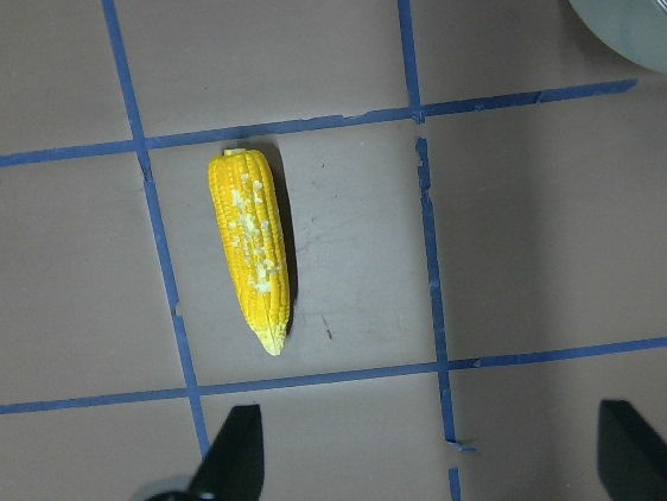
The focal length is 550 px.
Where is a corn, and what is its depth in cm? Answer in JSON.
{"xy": [241, 185], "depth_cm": 43.1}
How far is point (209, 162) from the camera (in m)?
0.47
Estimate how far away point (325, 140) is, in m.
0.47
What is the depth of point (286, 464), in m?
0.54
